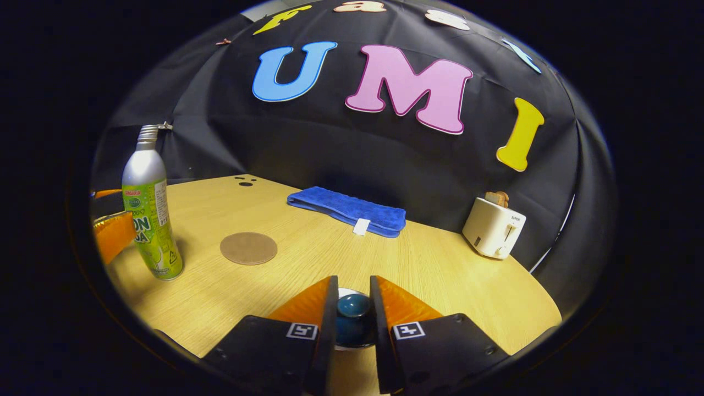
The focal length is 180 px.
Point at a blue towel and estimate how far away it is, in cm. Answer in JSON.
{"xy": [348, 211], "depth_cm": 52.4}
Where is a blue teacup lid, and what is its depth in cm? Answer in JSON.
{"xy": [353, 318], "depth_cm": 9.3}
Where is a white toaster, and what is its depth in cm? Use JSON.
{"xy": [493, 233], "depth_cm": 38.7}
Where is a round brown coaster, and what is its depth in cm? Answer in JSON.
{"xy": [248, 248], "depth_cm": 24.0}
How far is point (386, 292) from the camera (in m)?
0.109
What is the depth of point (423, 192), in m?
0.588
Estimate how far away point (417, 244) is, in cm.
43.8
